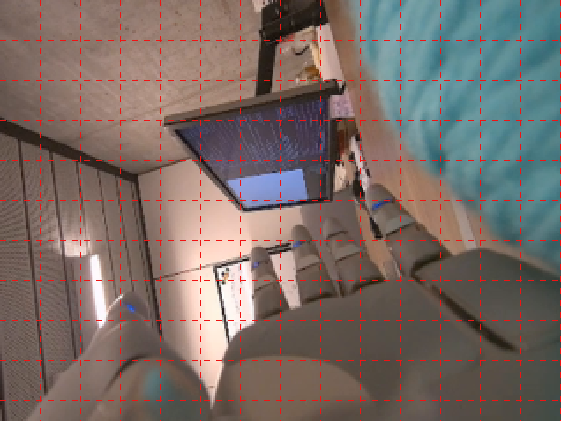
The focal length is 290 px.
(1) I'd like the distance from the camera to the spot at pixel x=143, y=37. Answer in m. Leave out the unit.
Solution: 1.24
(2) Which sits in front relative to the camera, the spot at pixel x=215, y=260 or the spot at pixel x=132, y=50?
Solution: spot at pixel x=132, y=50
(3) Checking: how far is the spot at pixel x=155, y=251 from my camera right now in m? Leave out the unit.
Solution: 2.39
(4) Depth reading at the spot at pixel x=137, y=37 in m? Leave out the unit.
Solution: 1.23
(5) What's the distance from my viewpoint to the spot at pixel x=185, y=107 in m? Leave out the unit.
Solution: 1.79
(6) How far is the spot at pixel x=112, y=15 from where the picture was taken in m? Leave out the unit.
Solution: 1.10
